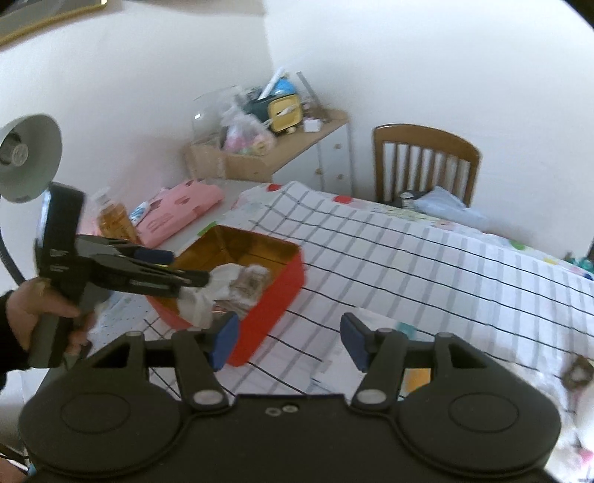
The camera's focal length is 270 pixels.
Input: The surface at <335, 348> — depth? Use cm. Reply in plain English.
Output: About 30.9 cm.
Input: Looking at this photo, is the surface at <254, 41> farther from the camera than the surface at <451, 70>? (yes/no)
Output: Yes.
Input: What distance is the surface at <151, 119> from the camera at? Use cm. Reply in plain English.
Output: It's about 71.2 cm away.
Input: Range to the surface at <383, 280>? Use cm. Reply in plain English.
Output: Maybe 40.5 cm.
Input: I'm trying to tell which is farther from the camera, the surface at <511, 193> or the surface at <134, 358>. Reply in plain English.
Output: The surface at <511, 193> is further away.
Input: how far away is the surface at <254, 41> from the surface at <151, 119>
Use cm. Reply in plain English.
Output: Around 62.9 cm, point to point.
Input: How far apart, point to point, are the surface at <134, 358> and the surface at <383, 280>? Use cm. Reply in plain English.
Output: Just about 38.5 cm.
